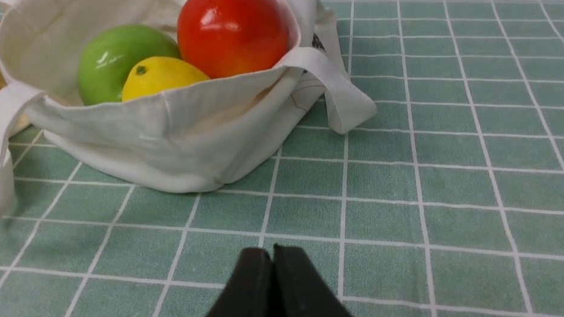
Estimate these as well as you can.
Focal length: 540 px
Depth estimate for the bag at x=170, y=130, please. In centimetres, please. 28.1cm
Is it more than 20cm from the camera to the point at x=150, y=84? Yep
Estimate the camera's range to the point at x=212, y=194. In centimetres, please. 33.5cm
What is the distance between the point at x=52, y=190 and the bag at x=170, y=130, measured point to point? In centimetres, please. 10.6cm
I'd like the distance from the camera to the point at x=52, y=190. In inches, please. 13.1in
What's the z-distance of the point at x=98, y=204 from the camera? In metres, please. 0.325m
